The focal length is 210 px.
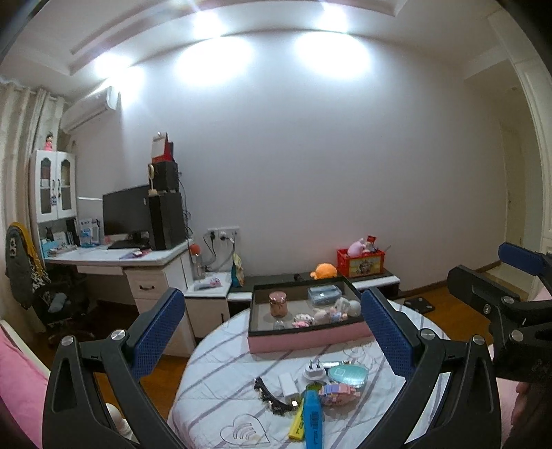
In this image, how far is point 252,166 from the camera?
1480 millimetres

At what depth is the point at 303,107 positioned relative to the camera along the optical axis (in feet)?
4.633

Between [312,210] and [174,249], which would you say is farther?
[312,210]

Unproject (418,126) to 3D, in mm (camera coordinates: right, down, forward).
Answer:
(1330, -905, 1410)

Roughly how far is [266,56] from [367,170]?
1256 mm

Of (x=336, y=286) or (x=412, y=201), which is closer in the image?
(x=336, y=286)

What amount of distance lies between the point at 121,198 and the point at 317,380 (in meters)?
1.726

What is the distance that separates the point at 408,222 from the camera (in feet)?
5.037

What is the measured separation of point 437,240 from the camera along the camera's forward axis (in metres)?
1.559

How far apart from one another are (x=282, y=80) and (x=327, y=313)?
1.641 metres

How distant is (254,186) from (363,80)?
1323 mm

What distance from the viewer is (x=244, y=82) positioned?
138.1 centimetres

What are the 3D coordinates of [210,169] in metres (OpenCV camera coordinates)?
(-0.446, -0.423, 1.484)

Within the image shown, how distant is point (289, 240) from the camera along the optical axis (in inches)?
61.28

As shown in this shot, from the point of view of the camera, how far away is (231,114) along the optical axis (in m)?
1.423

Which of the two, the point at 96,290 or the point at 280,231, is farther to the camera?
the point at 96,290

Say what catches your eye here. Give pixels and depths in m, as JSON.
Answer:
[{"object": "pink box", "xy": [304, 340], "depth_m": 0.379}, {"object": "blue case", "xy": [323, 294], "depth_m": 0.555}, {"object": "monitor", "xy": [126, 214], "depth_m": 1.366}, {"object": "copper jar", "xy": [278, 303], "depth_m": 0.506}]

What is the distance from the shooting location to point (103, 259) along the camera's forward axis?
3.487ft
